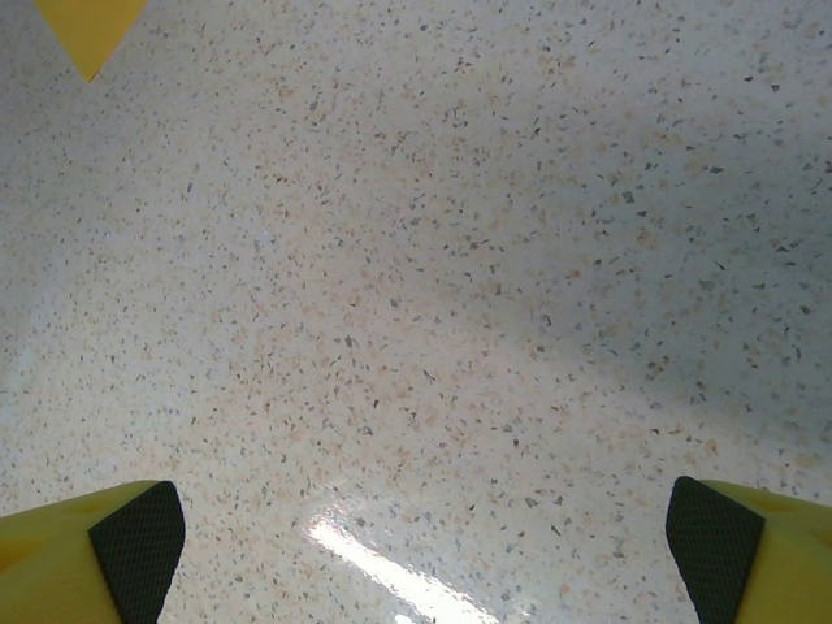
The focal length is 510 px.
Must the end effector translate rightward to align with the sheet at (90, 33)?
no
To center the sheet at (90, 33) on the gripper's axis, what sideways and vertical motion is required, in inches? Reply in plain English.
To center the sheet at (90, 33) on the tool axis, the gripper moves 8.7 inches to the left and 3.7 inches up.
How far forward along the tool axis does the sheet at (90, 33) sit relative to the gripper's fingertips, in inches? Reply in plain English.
For the fingertips to be even with the sheet at (90, 33), the arm must advance 12.4 inches.
